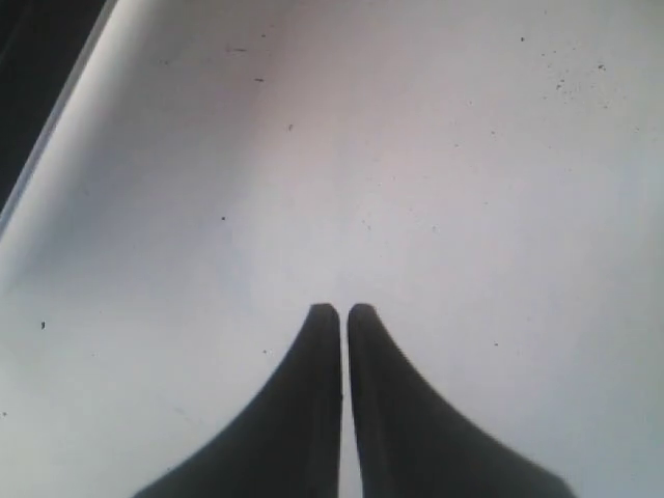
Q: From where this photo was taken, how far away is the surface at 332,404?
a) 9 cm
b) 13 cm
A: a
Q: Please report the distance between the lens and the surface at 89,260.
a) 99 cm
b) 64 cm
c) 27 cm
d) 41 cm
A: c
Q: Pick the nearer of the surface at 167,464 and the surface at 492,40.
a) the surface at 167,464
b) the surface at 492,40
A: a
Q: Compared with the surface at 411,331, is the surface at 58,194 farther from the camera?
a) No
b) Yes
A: b
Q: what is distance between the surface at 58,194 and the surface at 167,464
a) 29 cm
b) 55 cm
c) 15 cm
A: c
